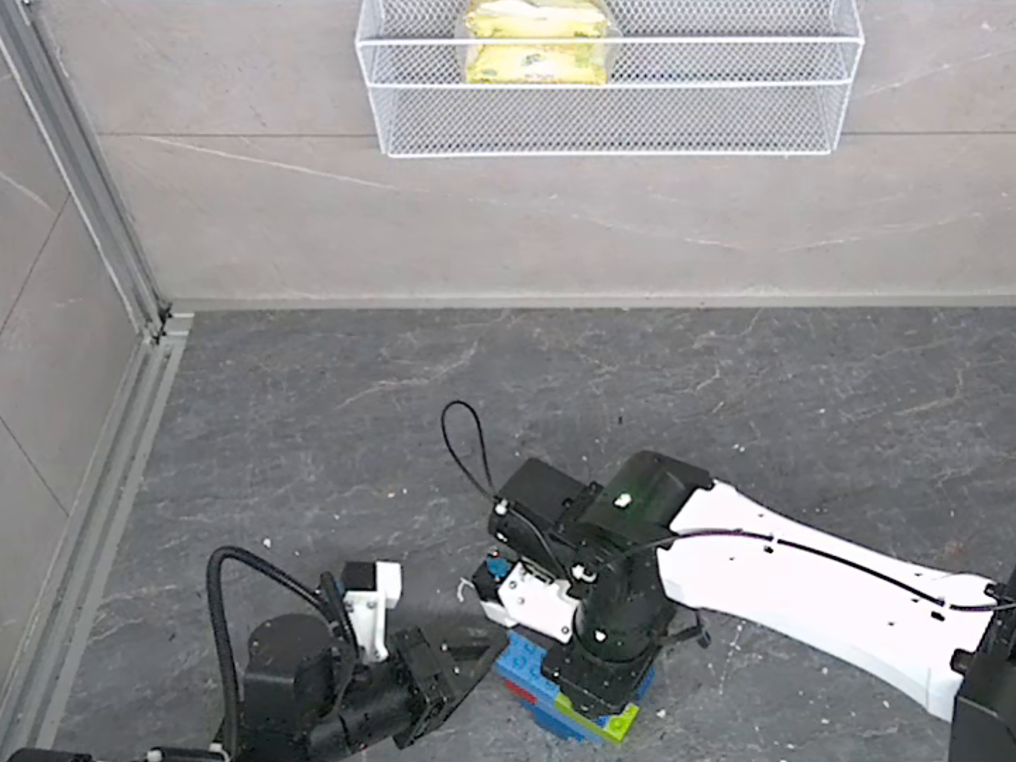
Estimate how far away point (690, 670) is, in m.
0.940
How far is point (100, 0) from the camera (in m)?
0.972
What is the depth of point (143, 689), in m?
0.934
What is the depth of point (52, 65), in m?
1.008
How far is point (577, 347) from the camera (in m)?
1.195
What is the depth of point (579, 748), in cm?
89.3
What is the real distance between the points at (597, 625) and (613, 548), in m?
0.116
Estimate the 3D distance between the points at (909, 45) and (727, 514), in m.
0.623
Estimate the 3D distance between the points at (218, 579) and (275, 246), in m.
0.549
